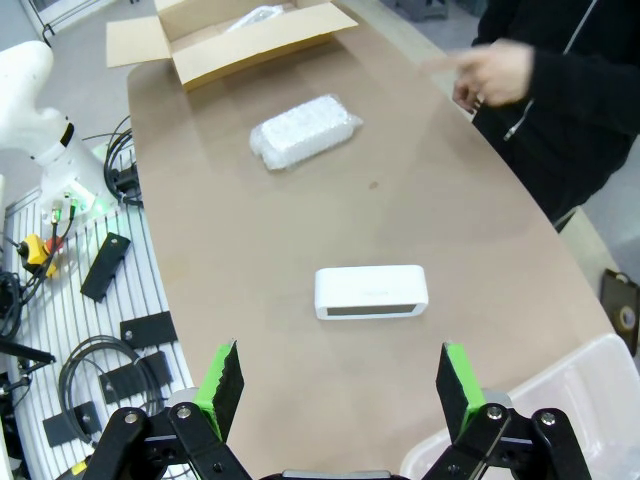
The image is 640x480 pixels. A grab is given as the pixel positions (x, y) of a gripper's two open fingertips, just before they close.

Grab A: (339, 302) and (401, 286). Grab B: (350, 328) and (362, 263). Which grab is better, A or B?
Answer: B

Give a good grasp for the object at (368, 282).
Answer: [[370, 264], [372, 326]]

